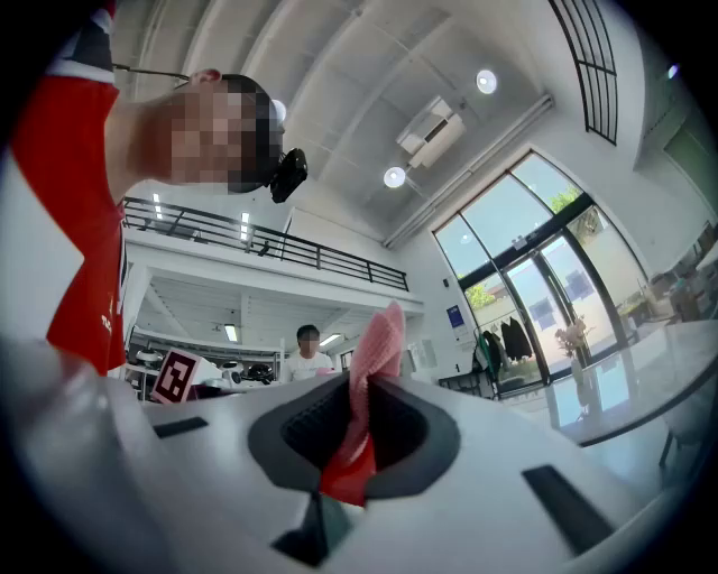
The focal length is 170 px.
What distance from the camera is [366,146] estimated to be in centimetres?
361.3

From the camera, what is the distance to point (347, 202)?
16.221 feet

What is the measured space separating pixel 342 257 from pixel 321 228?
39.98 inches

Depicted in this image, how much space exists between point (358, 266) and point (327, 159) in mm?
3107

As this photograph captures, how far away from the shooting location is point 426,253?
431.8cm

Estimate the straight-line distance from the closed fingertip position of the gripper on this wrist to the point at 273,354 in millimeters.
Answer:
2627

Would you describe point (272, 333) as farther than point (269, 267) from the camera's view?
Yes

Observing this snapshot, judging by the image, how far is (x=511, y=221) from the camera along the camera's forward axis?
112.57 inches

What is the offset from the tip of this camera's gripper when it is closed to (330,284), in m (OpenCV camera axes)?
(-0.493, -0.117, 2.673)

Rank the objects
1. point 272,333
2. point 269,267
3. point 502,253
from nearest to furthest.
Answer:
point 269,267 < point 502,253 < point 272,333

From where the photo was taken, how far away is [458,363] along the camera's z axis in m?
3.057

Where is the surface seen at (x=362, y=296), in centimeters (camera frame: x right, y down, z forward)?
(4.5, 15.7, 311.6)

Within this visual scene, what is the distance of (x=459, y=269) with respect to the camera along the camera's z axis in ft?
12.310

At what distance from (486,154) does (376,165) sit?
282.2cm

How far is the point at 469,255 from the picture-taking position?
141.73 inches

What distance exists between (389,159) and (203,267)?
15.859 ft

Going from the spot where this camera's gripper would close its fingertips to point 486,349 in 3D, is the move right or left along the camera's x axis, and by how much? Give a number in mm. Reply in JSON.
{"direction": "right", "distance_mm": 2279}

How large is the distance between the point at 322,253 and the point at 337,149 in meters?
2.858

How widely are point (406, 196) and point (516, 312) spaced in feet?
14.457

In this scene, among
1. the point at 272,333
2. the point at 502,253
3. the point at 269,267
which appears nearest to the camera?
the point at 269,267

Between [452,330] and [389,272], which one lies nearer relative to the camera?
[452,330]

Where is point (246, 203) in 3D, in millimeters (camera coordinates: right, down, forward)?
(-3640, -2703, 4461)

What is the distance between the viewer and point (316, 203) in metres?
4.317

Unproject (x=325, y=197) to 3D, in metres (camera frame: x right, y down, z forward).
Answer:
(-1.008, -2.636, 4.538)

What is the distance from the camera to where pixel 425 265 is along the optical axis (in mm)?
4281

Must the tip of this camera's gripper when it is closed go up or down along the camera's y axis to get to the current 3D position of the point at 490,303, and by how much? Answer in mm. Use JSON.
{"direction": "down", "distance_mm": 267}
